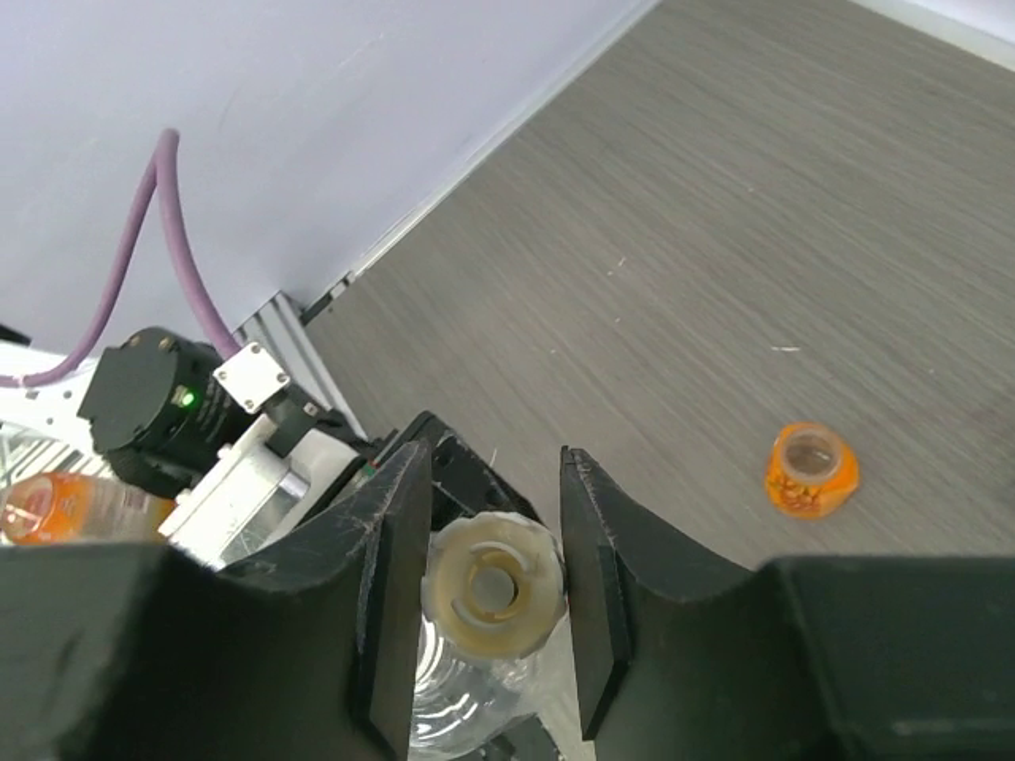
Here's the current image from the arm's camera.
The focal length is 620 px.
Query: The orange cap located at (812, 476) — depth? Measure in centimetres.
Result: 42 cm.
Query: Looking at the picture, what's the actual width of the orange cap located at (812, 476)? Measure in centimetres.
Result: 6 cm.
